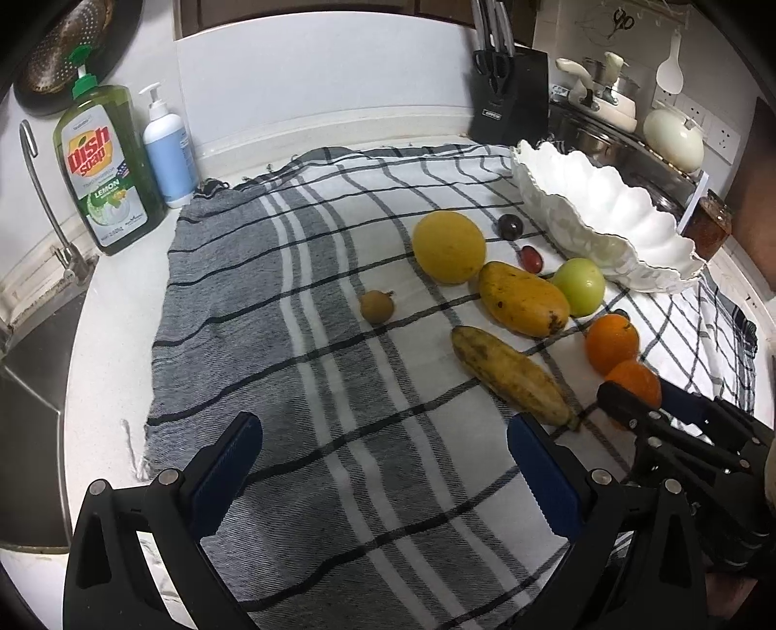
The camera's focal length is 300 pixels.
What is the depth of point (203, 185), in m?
0.325
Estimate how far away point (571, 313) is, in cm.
21.2
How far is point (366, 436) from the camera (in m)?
0.158
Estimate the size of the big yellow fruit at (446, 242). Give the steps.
Physical size ≈ 5.7 cm
Edges: (427, 214), (470, 278)
Apparent size = √((470 − 427)² + (278 − 214)²) = 77 px
